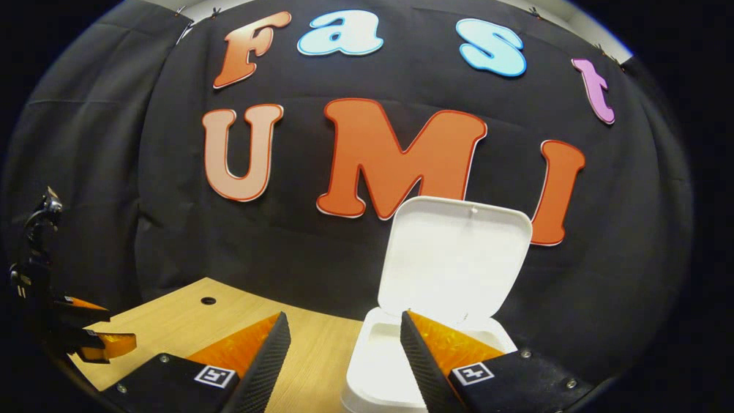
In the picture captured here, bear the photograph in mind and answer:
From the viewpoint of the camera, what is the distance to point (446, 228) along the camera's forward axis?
0.292m

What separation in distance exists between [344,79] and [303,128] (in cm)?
17.5

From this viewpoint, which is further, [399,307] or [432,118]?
[432,118]

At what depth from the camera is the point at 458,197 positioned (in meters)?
0.506

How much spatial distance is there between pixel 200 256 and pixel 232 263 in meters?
0.166

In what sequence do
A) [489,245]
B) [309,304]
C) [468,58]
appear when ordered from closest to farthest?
1. [489,245]
2. [468,58]
3. [309,304]

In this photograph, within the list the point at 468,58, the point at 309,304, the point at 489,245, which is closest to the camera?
the point at 489,245

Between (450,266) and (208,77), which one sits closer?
(450,266)

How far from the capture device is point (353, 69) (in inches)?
18.94

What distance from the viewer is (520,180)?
0.462 m

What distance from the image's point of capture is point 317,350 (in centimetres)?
47.8

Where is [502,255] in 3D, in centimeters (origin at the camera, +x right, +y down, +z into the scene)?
(19.6, 7.5, 28.9)

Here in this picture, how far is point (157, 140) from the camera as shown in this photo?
52.3 centimetres

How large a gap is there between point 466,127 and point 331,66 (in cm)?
36.7

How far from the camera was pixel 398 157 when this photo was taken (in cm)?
51.3

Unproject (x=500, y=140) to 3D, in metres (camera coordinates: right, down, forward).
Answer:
(0.308, -0.172, 0.453)

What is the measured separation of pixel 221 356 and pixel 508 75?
27.52 inches

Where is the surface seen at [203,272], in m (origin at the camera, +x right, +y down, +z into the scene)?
(-0.662, 0.302, 0.748)

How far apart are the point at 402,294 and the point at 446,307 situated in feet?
0.243

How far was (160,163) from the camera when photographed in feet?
1.802

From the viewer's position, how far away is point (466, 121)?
459 mm

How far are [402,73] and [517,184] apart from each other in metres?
0.392

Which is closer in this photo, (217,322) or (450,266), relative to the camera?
(450,266)
